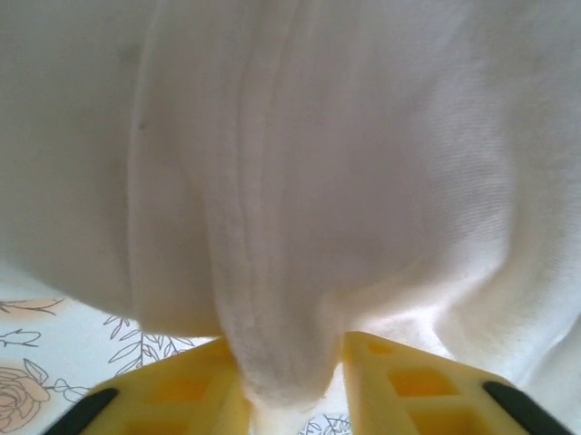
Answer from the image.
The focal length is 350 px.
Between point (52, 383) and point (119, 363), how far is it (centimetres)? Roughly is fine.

2

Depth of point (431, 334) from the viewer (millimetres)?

105

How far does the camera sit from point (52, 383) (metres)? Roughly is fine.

0.10

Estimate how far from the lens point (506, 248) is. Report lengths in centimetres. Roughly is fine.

9

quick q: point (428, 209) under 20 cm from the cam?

Yes.

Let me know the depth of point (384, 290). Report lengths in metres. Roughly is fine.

0.08

